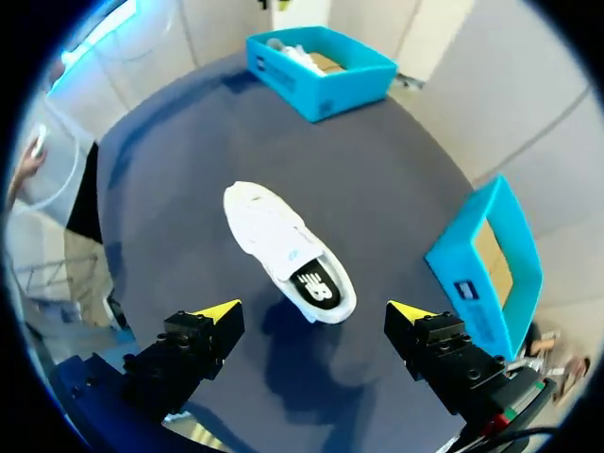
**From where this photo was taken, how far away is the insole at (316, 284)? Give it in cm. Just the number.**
31.2

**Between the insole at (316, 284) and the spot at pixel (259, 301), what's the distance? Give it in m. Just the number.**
0.111

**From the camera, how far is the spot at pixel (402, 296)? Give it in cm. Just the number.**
36.1

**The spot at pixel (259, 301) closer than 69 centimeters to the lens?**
Yes

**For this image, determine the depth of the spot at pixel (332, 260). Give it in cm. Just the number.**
28.5

